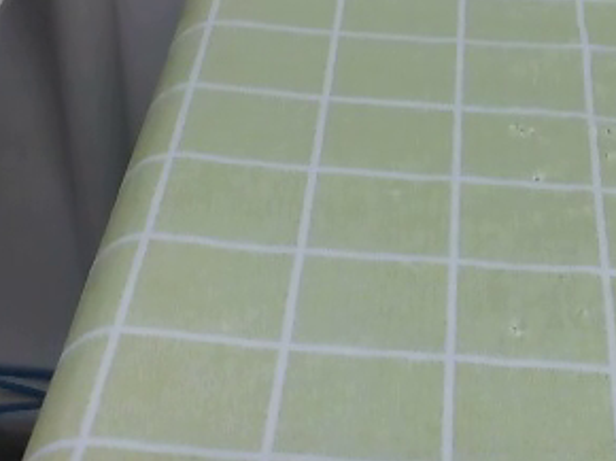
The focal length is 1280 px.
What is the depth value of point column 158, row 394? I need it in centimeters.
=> 36.6 centimeters
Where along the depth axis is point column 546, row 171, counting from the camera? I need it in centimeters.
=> 44.2 centimeters
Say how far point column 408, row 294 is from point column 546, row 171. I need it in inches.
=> 3.2 inches
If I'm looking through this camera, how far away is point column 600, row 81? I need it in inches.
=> 19.1 inches
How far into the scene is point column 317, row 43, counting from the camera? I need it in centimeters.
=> 50.4 centimeters
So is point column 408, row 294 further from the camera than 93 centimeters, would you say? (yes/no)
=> no
